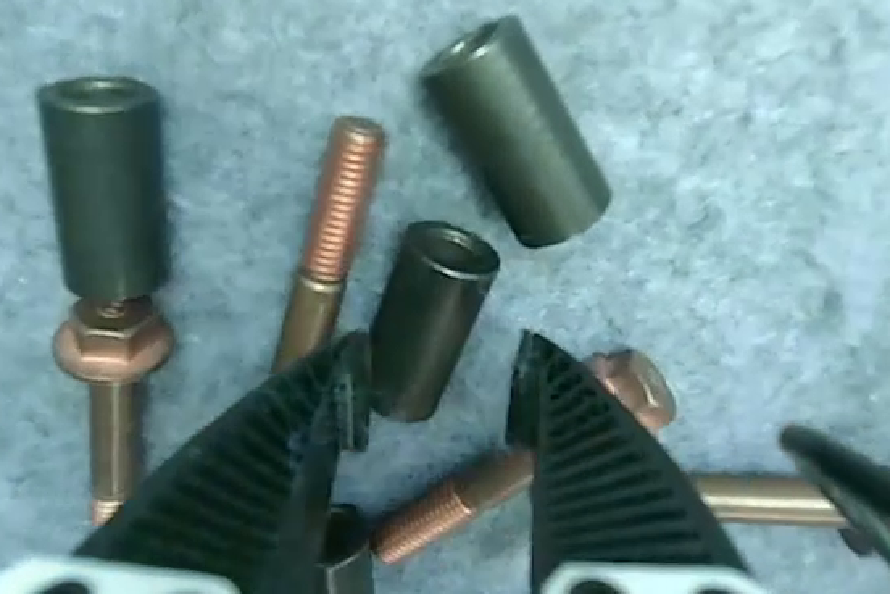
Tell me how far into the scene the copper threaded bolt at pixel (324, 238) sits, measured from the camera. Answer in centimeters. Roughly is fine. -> About 13cm.
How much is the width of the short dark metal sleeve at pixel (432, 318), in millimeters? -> I'd estimate 17mm.
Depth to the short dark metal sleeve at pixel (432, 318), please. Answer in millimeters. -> 125mm from the camera.
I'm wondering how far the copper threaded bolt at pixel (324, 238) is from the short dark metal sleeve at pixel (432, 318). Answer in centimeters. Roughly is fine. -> Roughly 2cm in a straight line.
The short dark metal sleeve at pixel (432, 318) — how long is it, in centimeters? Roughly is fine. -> My estimate is 4cm.
